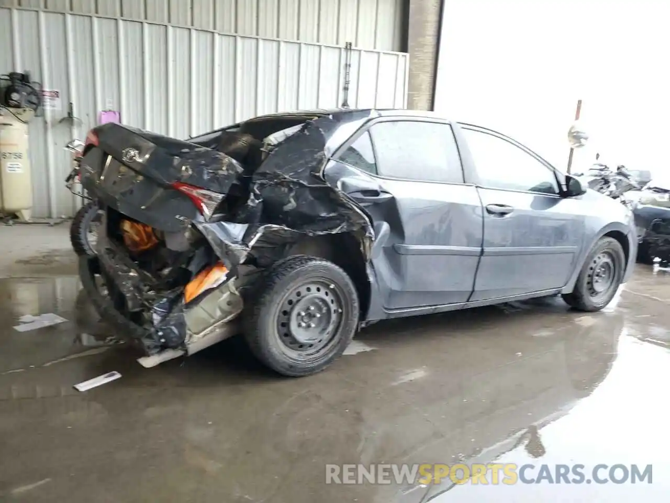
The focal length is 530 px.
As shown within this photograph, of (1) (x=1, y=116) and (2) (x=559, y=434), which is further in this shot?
(1) (x=1, y=116)

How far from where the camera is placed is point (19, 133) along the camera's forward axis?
6.98 meters

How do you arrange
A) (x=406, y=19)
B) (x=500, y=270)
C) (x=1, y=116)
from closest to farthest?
(x=500, y=270) → (x=1, y=116) → (x=406, y=19)

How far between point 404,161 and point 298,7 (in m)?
6.19

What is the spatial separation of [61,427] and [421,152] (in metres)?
2.52

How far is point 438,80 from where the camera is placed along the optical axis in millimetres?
9211

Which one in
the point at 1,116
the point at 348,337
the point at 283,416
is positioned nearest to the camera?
the point at 283,416

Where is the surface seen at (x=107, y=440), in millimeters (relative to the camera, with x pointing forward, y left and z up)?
(2367, 1012, -837)

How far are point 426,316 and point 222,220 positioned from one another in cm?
220

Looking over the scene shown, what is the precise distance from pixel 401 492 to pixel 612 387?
1.74m

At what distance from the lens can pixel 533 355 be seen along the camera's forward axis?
3654 mm

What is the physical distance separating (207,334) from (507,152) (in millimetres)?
2498

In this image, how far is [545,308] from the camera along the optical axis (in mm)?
4781

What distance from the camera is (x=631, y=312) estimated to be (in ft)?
15.7

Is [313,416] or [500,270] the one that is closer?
[313,416]

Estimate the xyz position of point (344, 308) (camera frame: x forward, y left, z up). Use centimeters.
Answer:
(315, -5, -34)

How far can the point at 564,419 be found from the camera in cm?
281

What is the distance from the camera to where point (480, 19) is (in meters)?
9.16

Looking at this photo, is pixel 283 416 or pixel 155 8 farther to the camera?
pixel 155 8

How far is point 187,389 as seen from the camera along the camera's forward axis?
9.49ft

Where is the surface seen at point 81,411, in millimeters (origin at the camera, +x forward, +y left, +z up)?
(2605, 1239, -779)

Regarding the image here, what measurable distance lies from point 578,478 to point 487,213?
1796mm

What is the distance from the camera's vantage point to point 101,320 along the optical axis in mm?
3633
